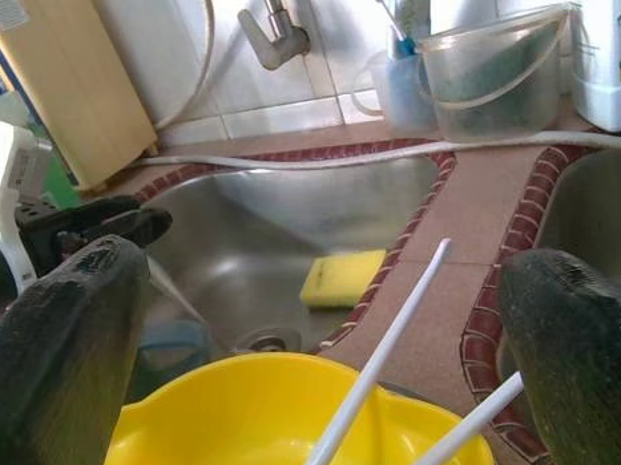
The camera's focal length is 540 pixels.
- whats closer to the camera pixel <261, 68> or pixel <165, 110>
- Pixel <261, 68>
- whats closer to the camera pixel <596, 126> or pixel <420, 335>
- Pixel <420, 335>
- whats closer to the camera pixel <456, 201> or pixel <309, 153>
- Pixel <456, 201>
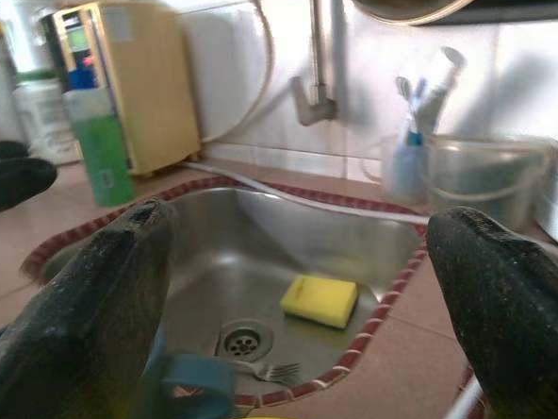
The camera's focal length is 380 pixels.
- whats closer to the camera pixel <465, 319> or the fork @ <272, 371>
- Pixel <465, 319>
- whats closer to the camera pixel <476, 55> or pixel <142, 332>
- Pixel <142, 332>
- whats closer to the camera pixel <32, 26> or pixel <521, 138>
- Pixel <521, 138>
